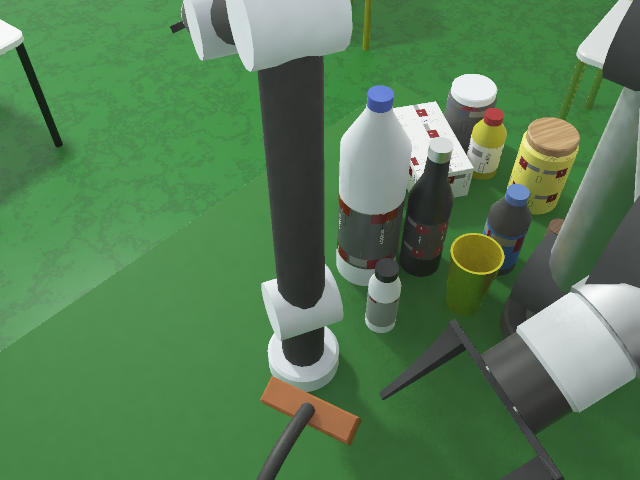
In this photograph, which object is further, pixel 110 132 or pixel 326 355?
pixel 110 132

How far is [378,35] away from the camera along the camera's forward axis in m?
2.890

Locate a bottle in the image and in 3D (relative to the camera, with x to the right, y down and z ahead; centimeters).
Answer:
(371,187), at (6.3, -6.4, 80.4)

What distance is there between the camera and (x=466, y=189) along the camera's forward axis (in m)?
1.065

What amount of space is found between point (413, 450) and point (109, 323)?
0.444 meters

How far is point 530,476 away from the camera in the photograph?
448 mm

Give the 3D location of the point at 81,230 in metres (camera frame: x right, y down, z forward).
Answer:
(-0.782, -0.031, 2.167)

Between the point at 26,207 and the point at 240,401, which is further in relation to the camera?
the point at 26,207

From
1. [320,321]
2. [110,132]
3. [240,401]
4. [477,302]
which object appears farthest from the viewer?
[110,132]

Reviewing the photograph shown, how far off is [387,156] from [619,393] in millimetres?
433

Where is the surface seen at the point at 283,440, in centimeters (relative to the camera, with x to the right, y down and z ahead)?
(-3.1, 16.9, 55.8)

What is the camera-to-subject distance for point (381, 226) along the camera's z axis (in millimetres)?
861

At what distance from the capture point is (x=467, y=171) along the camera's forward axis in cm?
103.2

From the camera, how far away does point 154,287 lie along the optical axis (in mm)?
958

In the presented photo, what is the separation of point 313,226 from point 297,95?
15.8 centimetres

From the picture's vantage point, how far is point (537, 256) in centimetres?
80.7

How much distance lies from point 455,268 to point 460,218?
0.682 ft

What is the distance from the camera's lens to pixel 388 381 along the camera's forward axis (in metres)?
0.862
